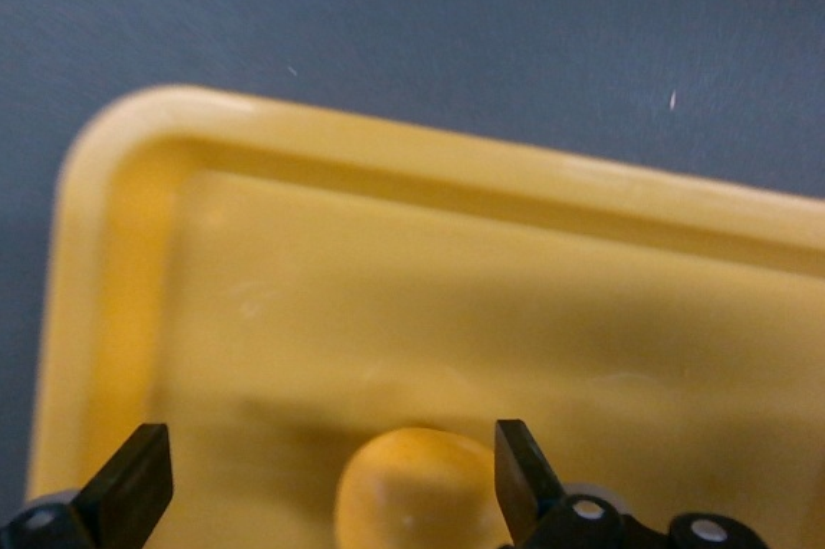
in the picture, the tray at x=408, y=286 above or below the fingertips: above
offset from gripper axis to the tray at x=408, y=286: right: 2cm, up: 5cm
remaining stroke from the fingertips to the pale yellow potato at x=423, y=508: 3cm
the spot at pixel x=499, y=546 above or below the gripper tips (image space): below
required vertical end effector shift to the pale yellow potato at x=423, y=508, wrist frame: down: 3cm
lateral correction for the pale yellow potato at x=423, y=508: right
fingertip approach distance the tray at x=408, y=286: 4cm
